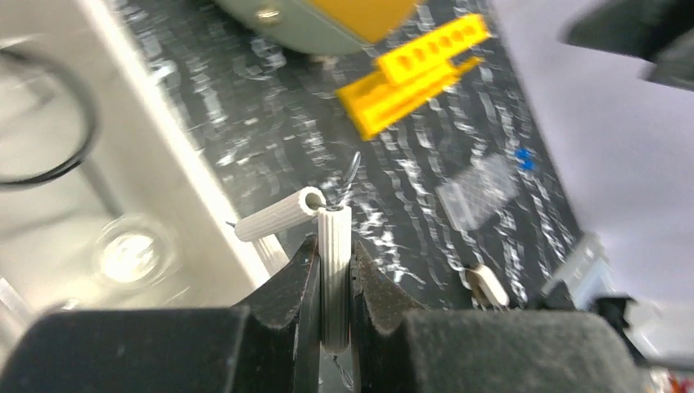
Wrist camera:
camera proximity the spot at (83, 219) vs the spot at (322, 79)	spot at (83, 219)
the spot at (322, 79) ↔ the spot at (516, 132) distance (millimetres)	435
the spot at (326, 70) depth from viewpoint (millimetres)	475
